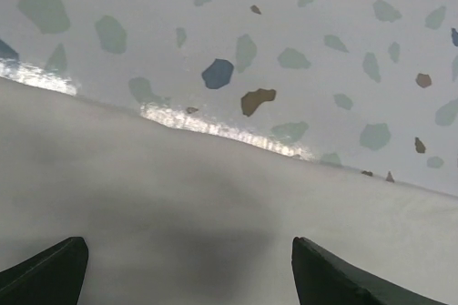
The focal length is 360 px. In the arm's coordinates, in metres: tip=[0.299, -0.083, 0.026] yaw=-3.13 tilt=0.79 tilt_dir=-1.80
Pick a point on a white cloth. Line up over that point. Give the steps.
White cloth: at (189, 218)
Spot straight below the gripper: (180, 237)
Error right in the image ~ 0.004 m
Error up in the image ~ 0.008 m
Image right, in the arm's axes = (cos(yaw), sin(yaw)) = (cos(-3.13), sin(-3.13)) = (-1.000, -0.012)
Image up, in the arm's axes = (-sin(yaw), cos(yaw)) = (0.012, -1.000)
Move = error right * image right + error up * image up = 0.004 * (-1.000, -0.012) + 0.008 * (0.012, -1.000) = (-0.004, -0.008) m
Target = tip + move = (0.299, -0.083) + (-0.004, -0.008) = (0.295, -0.091) m
Distance to move = sqrt((-0.004)**2 + (-0.008)**2) = 0.009 m
Lined up already (within 0.02 m)? 0.009 < 0.02, so yes
